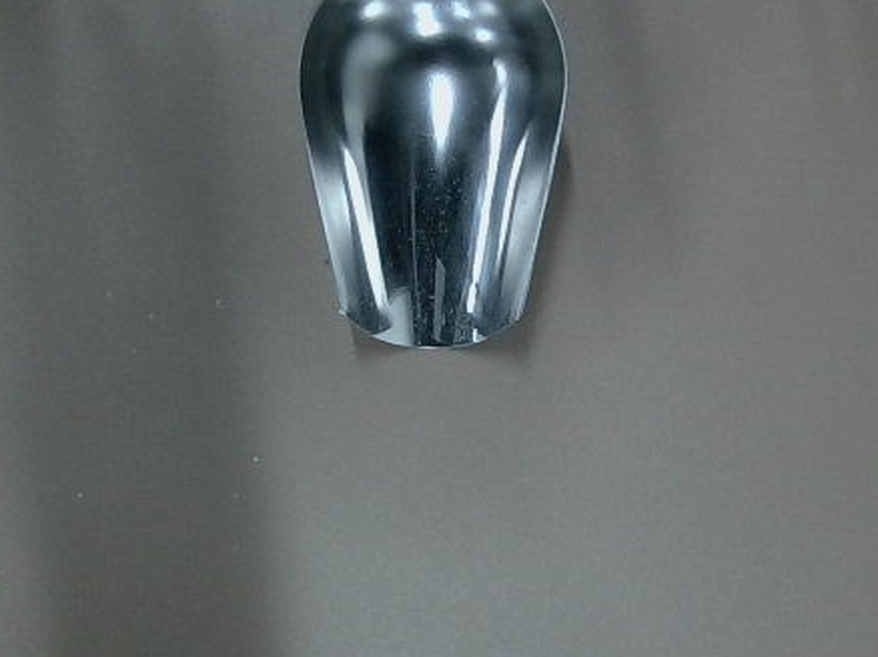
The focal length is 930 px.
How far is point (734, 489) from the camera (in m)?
0.370
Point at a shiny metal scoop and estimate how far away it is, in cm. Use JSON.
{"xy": [431, 59], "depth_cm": 32.9}
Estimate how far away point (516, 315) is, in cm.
34.9
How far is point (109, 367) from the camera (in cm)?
36.6
